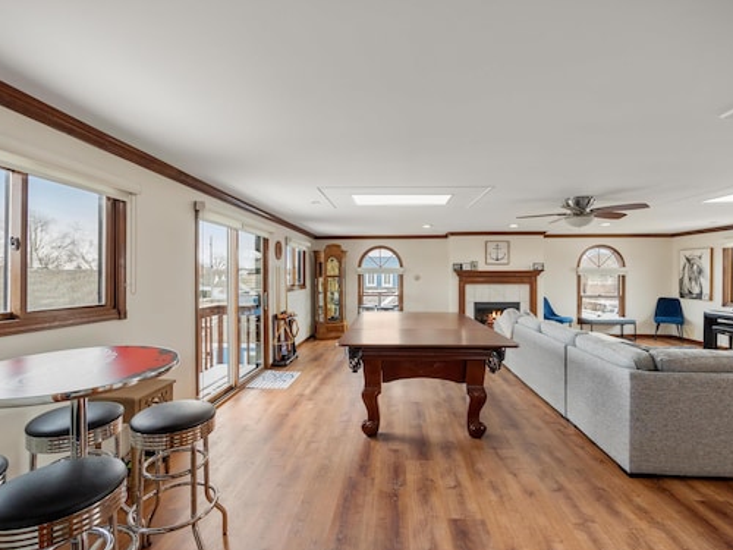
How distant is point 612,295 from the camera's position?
26.3 ft

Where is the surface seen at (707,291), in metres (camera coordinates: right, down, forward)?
(6.58, 0.31, 7.09)

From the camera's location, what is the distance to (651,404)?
236 cm

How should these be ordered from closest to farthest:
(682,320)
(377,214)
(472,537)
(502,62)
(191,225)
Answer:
(502,62), (472,537), (191,225), (377,214), (682,320)

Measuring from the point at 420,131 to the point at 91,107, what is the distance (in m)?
1.80

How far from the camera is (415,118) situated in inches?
82.7

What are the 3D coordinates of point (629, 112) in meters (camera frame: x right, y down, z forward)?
(1.42, -0.88, 1.99)

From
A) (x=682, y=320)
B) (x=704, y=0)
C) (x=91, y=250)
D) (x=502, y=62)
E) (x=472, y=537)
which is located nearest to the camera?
(x=704, y=0)

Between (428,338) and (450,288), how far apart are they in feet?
15.8

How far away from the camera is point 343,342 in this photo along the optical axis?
118 inches

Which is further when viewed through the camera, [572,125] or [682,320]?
[682,320]

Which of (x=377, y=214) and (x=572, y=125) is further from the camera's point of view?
(x=377, y=214)

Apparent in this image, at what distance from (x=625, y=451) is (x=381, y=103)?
2.64 meters

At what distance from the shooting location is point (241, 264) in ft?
15.5

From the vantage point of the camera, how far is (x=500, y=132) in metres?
2.29

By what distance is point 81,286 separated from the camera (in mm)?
2405

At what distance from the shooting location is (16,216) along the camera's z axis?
6.47 feet

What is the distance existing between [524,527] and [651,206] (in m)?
4.43

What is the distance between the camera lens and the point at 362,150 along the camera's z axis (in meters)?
2.65

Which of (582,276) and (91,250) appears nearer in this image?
(91,250)

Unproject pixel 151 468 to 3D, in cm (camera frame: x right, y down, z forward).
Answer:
(-147, 133, 262)

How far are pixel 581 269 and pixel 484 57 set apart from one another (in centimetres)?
766

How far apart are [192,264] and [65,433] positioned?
2.04 m
